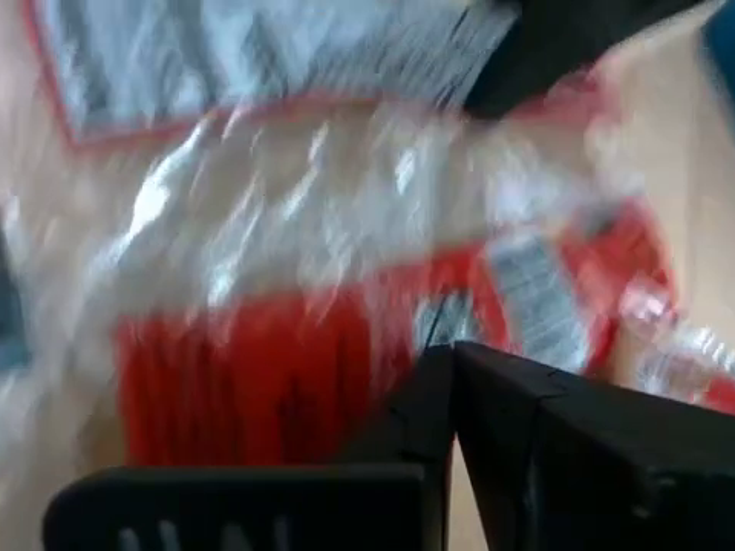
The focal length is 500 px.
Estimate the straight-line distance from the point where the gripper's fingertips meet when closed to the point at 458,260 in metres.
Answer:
0.024

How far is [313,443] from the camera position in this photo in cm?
9.6

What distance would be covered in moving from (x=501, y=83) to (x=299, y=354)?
8.4 centimetres

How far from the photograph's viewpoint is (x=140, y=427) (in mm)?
89

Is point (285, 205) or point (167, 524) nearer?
point (167, 524)

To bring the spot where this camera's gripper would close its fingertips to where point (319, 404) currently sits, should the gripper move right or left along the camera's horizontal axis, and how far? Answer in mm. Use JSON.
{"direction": "left", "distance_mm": 27}

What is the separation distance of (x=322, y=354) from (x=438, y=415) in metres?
0.034

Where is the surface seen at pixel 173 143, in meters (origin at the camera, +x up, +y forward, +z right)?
(0.026, 0.099, -0.037)

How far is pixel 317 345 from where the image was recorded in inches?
3.90

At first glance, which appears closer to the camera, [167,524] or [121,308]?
[167,524]

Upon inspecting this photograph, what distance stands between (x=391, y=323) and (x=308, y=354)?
0.018 meters

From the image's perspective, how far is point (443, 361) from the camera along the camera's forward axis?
9.2cm

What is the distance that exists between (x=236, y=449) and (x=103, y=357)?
0.093 feet

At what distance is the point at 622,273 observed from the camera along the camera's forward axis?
0.135 m

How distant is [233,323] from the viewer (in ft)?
0.315

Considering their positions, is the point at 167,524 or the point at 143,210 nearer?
the point at 167,524

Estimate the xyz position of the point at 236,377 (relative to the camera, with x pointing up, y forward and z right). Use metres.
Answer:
(-0.019, 0.095, -0.024)

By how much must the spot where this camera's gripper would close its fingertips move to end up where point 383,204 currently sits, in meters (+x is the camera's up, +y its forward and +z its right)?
(0.036, 0.002, -0.015)

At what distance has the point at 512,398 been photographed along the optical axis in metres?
0.071

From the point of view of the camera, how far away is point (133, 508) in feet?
0.128

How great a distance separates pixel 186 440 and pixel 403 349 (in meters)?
0.044

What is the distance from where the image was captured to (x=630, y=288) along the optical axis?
13.5 cm

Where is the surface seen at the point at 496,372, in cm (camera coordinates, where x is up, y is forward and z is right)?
(-1.6, 7.9, 2.1)

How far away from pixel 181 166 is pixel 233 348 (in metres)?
0.037
